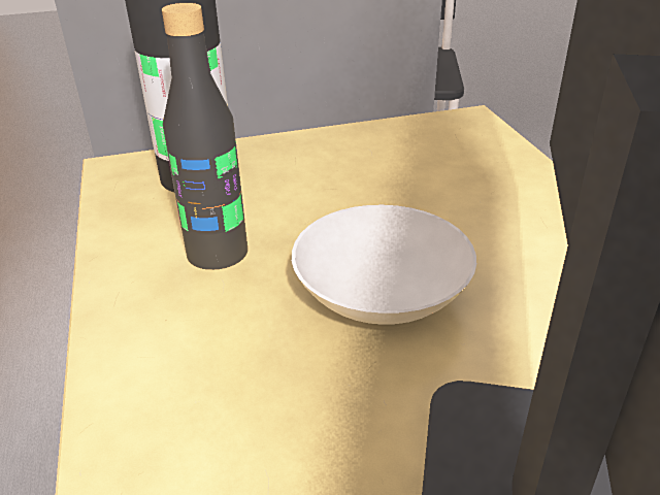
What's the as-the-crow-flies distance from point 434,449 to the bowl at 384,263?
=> 21.4 centimetres.
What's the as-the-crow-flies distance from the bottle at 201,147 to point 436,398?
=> 27.4 centimetres.
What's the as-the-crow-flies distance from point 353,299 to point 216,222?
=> 14.1 centimetres.
